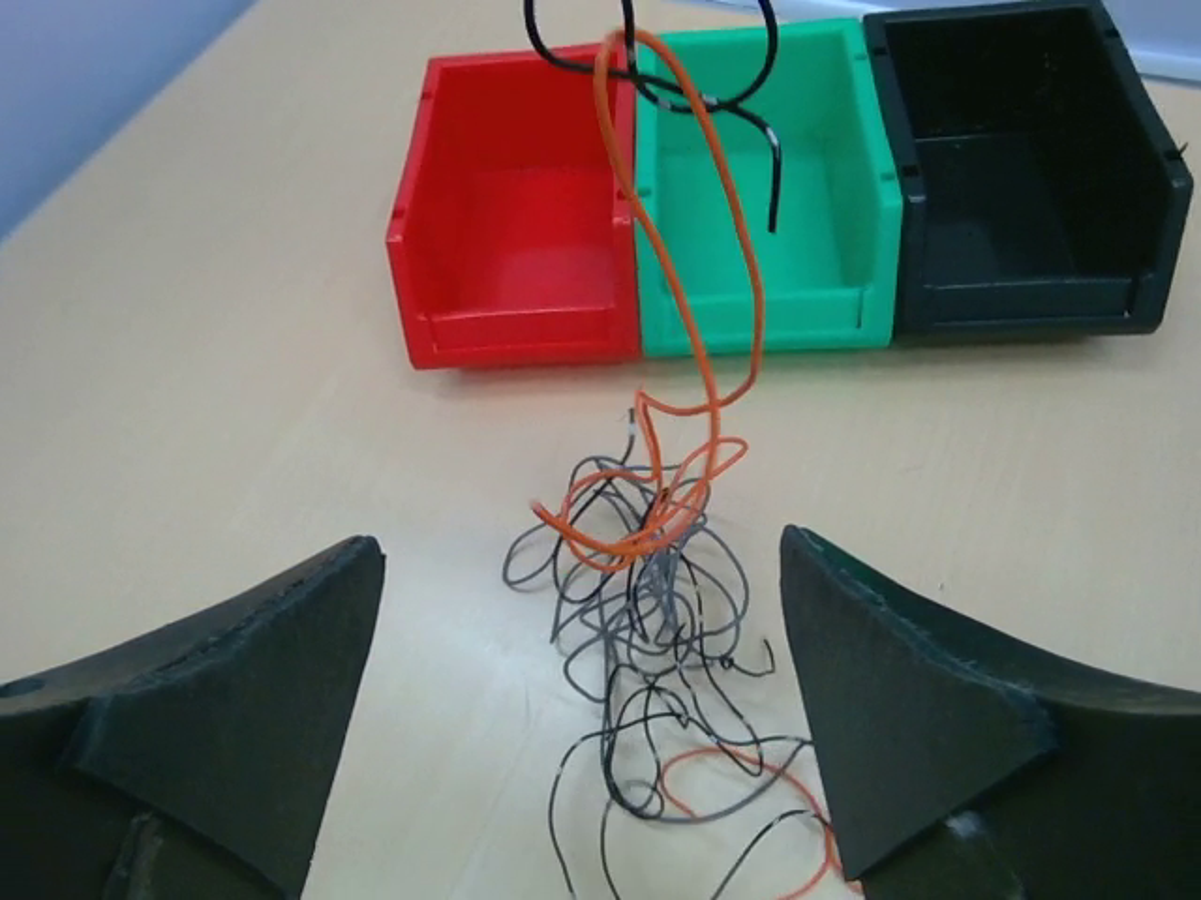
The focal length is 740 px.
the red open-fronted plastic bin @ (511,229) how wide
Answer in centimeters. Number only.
11.7
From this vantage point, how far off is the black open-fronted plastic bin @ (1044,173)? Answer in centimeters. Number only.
41.9
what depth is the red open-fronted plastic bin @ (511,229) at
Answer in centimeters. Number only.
45.2
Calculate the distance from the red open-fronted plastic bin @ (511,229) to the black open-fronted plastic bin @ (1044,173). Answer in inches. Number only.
12.2
